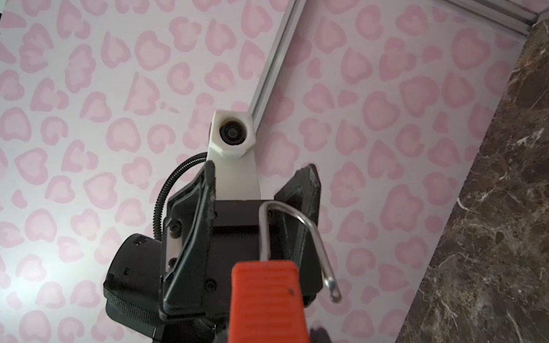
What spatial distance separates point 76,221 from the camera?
68.2cm

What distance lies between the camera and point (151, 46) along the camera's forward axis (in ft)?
2.11

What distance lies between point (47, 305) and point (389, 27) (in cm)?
87.7

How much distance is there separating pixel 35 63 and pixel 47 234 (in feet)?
1.08

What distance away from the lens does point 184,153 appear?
2.174ft

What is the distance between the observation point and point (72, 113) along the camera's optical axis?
662 millimetres

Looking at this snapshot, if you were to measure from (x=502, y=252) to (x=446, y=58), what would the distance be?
35.5cm

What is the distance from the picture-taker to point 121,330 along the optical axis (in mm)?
699

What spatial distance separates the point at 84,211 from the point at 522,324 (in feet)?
2.43

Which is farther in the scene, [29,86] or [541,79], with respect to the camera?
[29,86]

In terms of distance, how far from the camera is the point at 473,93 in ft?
2.08

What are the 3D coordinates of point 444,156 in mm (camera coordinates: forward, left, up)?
(648, -330, 28)

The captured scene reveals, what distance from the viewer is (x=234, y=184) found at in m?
0.26

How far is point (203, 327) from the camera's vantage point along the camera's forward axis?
10.22 inches

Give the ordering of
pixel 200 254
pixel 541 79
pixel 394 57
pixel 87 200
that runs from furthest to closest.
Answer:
pixel 87 200
pixel 394 57
pixel 541 79
pixel 200 254

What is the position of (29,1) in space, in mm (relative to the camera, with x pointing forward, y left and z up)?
(640, 489, 318)

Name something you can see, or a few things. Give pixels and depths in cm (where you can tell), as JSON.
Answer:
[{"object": "shackle", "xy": [323, 256]}, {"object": "red padlock", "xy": [271, 326], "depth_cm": 8.5}]

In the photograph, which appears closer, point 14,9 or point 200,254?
point 200,254
